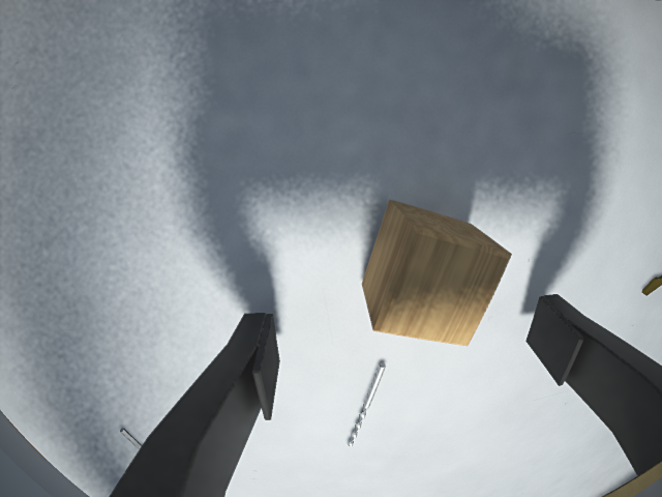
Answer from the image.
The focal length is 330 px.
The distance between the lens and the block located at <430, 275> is 79 mm.
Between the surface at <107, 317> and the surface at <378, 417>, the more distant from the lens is the surface at <378, 417>.
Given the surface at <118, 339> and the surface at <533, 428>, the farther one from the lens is the surface at <533, 428>.
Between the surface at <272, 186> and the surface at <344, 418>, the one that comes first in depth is the surface at <272, 186>.
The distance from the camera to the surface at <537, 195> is 103 mm.
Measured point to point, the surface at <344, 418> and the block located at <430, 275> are 94 mm apart.
